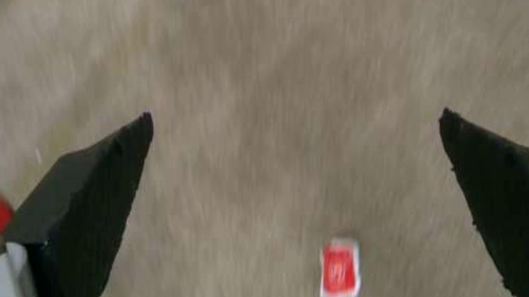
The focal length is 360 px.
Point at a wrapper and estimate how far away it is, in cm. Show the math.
Pixel: (340, 271)
Edges: (321, 272), (360, 272)
Size in the image = 360 - 321 = 39 px
Actual size ≈ 4.0 cm
Distance from the camera = focal length × actual size / size in the image = 360 × 4.0 / 39 = 36.9 cm
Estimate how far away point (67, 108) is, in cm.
57.3
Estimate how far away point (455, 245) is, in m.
0.346
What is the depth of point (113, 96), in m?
0.541
